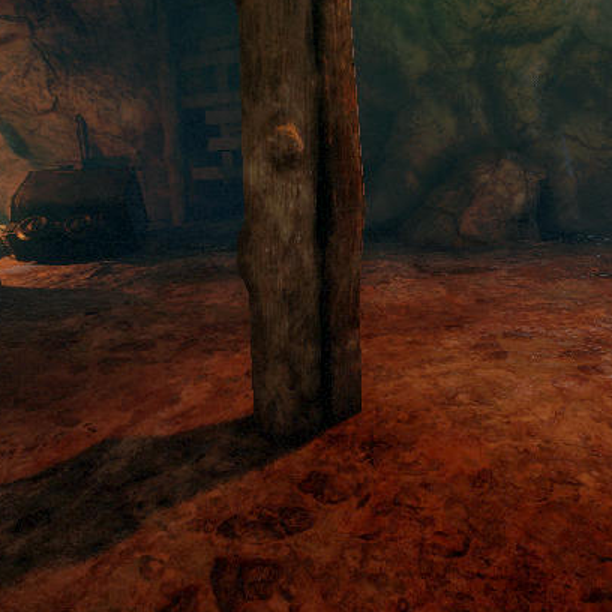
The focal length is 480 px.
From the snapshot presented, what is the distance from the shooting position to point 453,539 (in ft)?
5.74

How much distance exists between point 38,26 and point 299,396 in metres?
9.95

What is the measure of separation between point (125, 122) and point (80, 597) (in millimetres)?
9608

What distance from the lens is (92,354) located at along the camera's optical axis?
359cm

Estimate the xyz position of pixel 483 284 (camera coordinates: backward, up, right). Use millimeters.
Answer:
(-4620, 235, 1761)

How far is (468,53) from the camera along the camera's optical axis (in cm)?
746

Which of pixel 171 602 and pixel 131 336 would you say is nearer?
pixel 171 602

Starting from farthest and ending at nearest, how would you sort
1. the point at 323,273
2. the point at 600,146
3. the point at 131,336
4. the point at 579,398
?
the point at 600,146
the point at 131,336
the point at 579,398
the point at 323,273

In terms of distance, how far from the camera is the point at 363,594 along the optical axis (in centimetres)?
158

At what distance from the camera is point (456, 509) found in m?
1.88

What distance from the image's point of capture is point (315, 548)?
1765mm

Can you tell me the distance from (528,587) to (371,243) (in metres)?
5.92

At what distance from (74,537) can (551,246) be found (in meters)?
5.92

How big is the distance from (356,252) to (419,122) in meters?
6.71

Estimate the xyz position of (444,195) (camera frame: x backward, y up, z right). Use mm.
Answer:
(-7095, 1722, 2154)

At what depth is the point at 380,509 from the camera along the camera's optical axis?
1.92 m

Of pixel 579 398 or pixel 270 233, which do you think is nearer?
pixel 270 233

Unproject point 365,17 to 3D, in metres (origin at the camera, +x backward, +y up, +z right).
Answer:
(-7.66, 5.01, 1.03)

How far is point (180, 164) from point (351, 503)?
842 centimetres

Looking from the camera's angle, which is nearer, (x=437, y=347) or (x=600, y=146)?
(x=437, y=347)

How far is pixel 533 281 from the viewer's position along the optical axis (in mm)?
4620

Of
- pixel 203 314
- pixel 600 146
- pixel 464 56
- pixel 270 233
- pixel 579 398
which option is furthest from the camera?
pixel 600 146

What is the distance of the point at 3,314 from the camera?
14.4 ft
